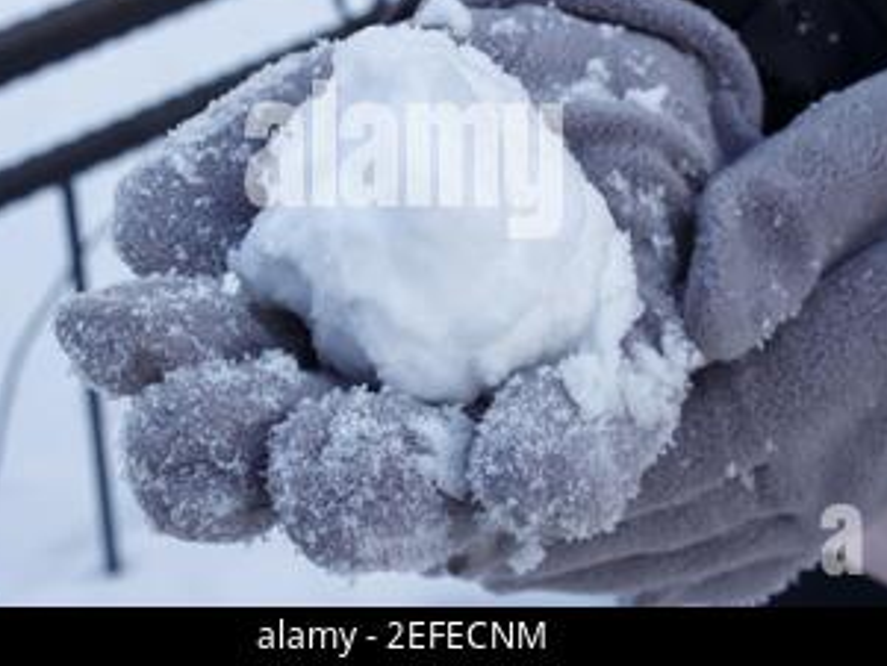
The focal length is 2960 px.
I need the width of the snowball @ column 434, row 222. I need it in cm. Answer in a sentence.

The estimated width of the snowball @ column 434, row 222 is 8.2 cm.

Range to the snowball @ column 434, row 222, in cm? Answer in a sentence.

The snowball @ column 434, row 222 sits 71.8 cm from the camera.

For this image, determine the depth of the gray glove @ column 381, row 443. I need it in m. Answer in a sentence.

The gray glove @ column 381, row 443 sits 0.692 m from the camera.

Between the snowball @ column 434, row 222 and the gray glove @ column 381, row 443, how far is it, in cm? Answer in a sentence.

In the real scene, the gray glove @ column 381, row 443 and the snowball @ column 434, row 222 are separated by 5.9 cm, point to point.

